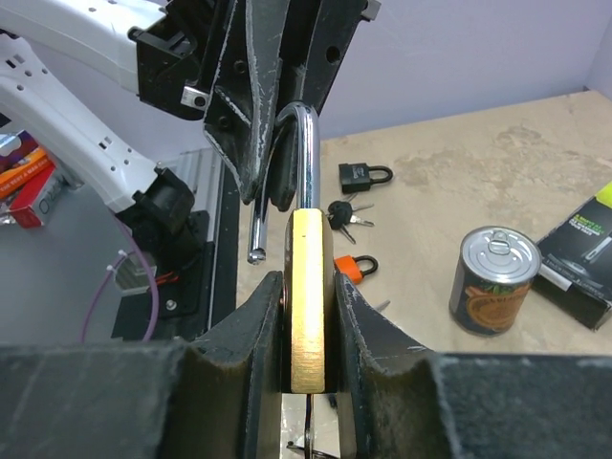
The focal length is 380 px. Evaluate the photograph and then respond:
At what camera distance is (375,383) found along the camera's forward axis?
0.190ft

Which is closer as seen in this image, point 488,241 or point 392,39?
point 488,241

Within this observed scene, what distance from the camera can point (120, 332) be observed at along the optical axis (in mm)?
494

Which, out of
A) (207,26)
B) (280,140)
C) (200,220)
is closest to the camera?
(280,140)

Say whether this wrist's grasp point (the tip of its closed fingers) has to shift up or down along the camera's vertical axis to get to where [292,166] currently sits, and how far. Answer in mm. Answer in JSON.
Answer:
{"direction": "up", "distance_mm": 46}

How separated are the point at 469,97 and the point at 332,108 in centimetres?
27.4

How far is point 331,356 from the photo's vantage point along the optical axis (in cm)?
10.2

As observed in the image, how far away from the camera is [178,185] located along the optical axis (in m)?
0.484

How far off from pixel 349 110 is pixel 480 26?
265mm

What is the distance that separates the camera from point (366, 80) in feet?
2.280

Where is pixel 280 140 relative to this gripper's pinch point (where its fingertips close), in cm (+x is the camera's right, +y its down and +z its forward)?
(-1.2, -5.8, 1.0)

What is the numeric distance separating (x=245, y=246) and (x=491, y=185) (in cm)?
39.5

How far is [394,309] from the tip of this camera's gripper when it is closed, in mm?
341

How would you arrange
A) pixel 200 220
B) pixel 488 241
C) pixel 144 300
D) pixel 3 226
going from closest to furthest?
pixel 488 241 → pixel 144 300 → pixel 200 220 → pixel 3 226

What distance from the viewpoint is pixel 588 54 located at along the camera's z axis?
704 millimetres

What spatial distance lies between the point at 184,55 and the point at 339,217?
13.42 inches

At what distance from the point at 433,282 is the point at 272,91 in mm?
387

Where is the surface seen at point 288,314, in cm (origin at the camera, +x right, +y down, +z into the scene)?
(-0.7, 2.2, 10.5)

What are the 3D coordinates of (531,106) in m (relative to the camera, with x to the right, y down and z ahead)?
(0.417, -0.246, 0.712)

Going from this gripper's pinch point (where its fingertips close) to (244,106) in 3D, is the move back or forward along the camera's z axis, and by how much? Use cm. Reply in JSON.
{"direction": "forward", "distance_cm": 3.6}

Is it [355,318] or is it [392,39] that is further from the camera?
[392,39]

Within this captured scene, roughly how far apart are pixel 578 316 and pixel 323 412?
0.988ft

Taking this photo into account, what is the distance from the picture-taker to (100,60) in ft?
0.981

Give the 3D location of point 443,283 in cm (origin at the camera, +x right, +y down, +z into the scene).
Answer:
(16.6, 6.2, 48.1)

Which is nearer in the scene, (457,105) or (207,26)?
(207,26)

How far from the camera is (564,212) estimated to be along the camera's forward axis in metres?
0.529

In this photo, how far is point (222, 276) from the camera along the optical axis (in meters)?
0.544
